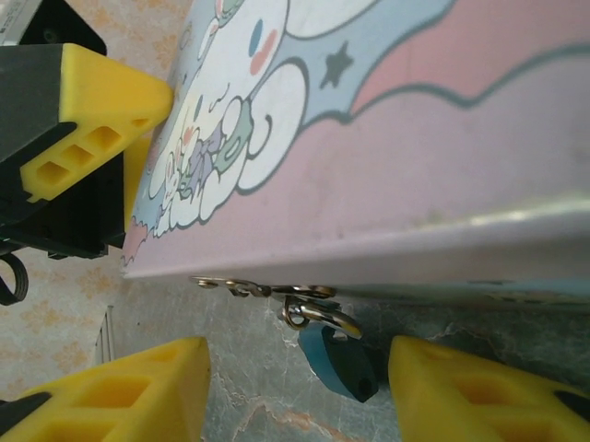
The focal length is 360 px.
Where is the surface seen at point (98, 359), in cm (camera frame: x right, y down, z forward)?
(-33.6, 23.8, 59.9)

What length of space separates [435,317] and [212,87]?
0.089 metres

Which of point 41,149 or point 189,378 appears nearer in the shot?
point 189,378

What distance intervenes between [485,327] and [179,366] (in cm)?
7.5

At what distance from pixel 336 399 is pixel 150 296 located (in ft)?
1.082

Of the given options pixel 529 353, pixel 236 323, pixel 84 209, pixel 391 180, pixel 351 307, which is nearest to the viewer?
pixel 391 180

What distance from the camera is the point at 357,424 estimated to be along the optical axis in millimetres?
119

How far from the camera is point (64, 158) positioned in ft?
0.425

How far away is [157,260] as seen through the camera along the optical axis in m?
0.095

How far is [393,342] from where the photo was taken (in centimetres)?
9.0

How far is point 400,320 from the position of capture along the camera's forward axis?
4.54 inches

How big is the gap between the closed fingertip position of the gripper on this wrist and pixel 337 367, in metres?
0.019

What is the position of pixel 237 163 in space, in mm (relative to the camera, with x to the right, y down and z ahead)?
(-11, -10, 64)

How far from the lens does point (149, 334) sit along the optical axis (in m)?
0.364

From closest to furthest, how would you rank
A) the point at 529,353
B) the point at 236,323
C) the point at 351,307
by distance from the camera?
the point at 529,353 → the point at 351,307 → the point at 236,323

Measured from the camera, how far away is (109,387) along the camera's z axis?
7.2 centimetres

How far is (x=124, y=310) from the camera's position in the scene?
0.505m

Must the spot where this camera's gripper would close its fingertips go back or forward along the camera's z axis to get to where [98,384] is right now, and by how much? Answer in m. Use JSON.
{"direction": "back", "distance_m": 0.024}

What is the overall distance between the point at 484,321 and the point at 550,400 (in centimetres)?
3.3

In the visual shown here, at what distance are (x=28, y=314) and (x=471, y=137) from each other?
0.743 m

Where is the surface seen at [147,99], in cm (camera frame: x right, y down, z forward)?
(-5.7, -4.4, 13.5)

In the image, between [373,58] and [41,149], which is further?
[41,149]

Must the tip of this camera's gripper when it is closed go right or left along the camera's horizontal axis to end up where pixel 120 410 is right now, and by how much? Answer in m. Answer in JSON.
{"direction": "left", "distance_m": 0.030}

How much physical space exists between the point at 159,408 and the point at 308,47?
0.065 m

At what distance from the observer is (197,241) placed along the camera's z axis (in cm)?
7.1

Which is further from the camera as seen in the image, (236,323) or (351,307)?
(236,323)

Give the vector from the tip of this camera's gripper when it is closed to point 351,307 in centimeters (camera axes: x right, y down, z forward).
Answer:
(2.0, -0.2, 4.2)
